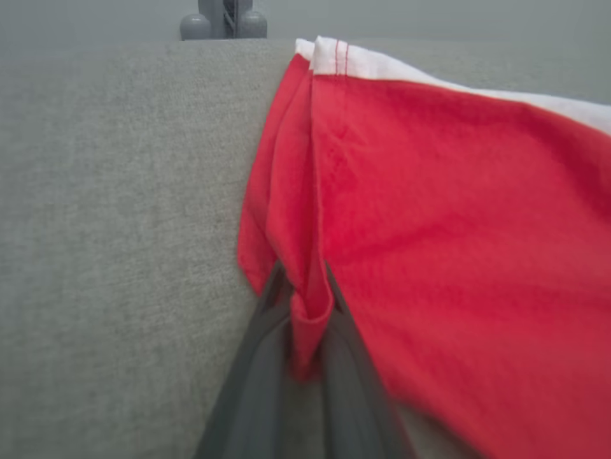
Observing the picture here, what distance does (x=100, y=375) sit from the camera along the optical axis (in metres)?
0.08

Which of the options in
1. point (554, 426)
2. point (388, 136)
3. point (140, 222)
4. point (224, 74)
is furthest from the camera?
point (224, 74)

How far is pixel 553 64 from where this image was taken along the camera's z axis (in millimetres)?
255

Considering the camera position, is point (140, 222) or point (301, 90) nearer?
point (140, 222)

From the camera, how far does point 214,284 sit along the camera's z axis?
3.91 inches

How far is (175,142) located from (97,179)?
0.109ft

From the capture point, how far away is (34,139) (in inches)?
4.76

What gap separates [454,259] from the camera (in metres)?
0.11

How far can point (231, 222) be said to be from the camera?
0.372 ft

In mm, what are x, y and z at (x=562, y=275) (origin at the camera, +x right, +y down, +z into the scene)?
(94, 16, 110)

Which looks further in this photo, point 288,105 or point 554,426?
point 288,105

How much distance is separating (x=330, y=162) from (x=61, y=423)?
0.12 metres

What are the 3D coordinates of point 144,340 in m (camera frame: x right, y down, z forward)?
(-0.046, 0.032, 0.087)

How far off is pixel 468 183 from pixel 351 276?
71 mm

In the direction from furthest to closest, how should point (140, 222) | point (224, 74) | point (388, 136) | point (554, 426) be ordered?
point (224, 74) > point (388, 136) > point (140, 222) > point (554, 426)

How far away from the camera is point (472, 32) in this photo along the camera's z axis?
55.1 centimetres

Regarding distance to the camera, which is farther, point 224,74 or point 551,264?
point 224,74

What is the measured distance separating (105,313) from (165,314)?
1.7 cm

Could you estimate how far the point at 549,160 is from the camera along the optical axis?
0.14m

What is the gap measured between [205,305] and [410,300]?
6.5 cm

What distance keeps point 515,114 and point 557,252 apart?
0.07 metres

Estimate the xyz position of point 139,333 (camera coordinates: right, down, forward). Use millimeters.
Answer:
(-48, 30, 88)

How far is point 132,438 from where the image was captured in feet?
0.24
